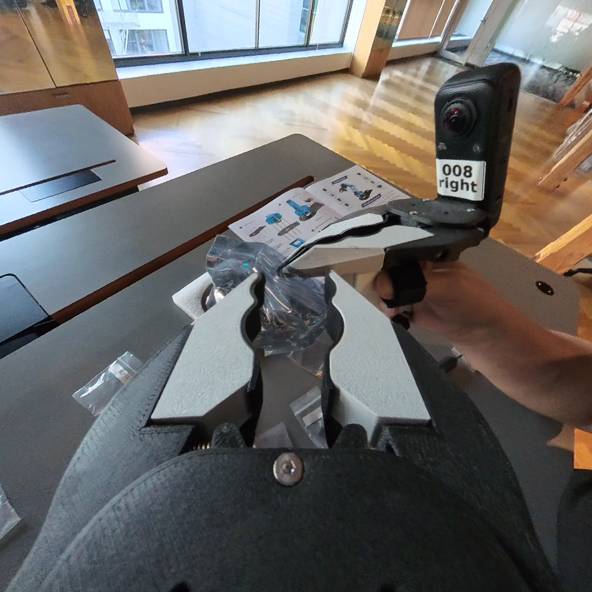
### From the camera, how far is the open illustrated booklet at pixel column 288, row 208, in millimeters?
Its depth is about 481 millimeters.

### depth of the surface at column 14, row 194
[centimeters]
92.2 centimeters or so.

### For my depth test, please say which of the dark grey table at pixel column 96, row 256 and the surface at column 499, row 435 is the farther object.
The dark grey table at pixel column 96, row 256, I'd say.

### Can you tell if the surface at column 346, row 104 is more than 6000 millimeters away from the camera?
no

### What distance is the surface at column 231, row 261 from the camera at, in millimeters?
Close to 153 millimeters.

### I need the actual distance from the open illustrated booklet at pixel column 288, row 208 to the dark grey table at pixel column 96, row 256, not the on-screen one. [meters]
Estimated: 0.321 meters.

